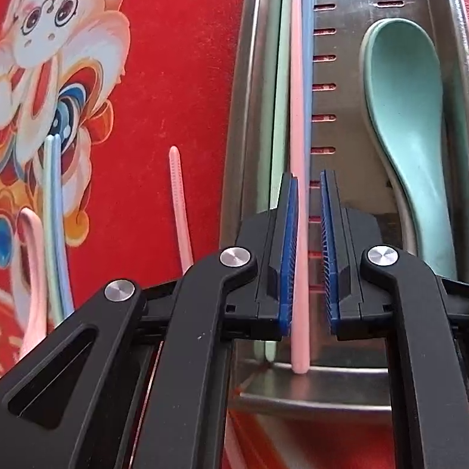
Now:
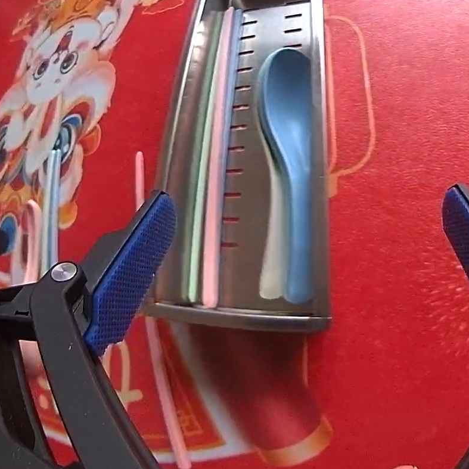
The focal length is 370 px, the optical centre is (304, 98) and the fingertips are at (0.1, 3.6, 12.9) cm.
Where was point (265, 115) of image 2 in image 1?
[370, 100]
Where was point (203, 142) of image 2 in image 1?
[275, 135]
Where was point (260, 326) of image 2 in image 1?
[380, 419]
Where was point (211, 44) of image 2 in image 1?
out of view
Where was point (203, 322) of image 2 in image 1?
[310, 417]
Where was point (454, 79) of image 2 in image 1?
out of view
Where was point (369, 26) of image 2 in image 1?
out of view
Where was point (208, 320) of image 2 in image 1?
[318, 416]
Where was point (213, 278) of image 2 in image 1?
[302, 336]
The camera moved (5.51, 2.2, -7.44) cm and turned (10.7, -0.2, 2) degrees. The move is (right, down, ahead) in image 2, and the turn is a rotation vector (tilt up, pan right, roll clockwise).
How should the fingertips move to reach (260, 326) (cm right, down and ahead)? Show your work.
Same point in image 1: (380, 419)
Lens distortion: too large to triangulate
Depth ≈ 14.1 cm
Right of the camera ≈ -2.0 cm
Down from the camera ≈ 10.1 cm
Offset = (right, down, depth) − fingertips = (-2.0, 10.1, 14.1) − (0.1, 3.6, 12.9) = (-2.1, 6.5, 1.2) cm
Would the fingertips close on that exact spot? no
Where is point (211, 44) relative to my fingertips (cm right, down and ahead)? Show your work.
Same point in image 1: out of view, so can't triangulate
Depth ≈ 26.9 cm
Right of the camera ≈ -7.0 cm
Down from the camera ≈ -4.1 cm
Offset = (right, down, depth) − fingertips = (-7.0, -4.1, 26.9) − (0.1, 3.6, 12.9) = (-7.1, -7.7, 14.0) cm
Would the fingertips close on that exact spot? no
